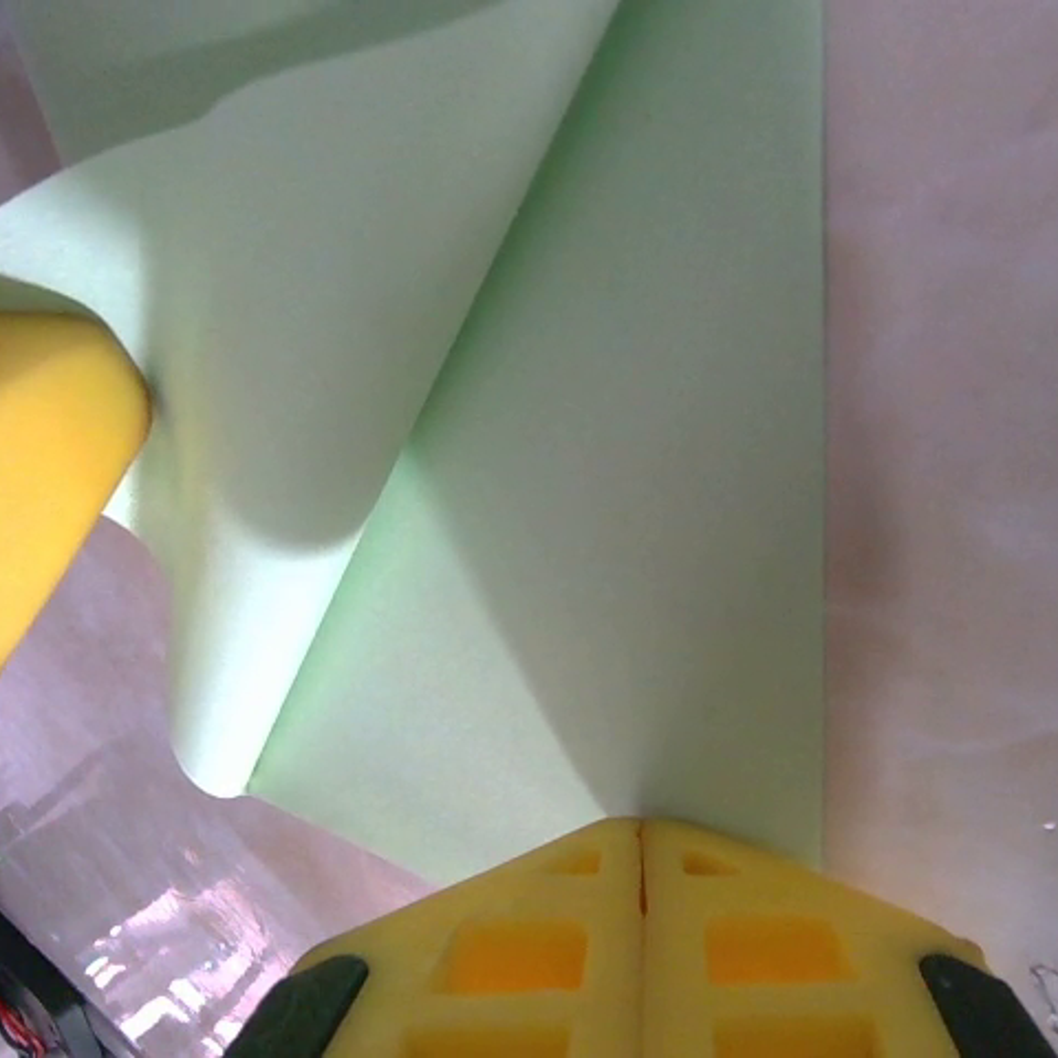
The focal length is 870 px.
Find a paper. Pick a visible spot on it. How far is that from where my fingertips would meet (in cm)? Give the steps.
Where the fingertips would meet: pixel (638, 865), depth: about 9.3 cm
Paper: pixel (287, 252), depth: about 8.0 cm
Forward = object depth - fingertip depth = 8.0 - 9.3 = -1.3 cm
Right of the fingertips: about -3.3 cm
Down from the fingertips: about -6.2 cm
Distance = sqrt(forward^2 + right^2 + down^2) = sqrt((-1.3)^2 + (-3.3)^2 + (-6.2)^2) = 7.1 cm
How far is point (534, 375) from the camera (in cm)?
7.7
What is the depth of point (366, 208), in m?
0.075
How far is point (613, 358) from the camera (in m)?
0.071
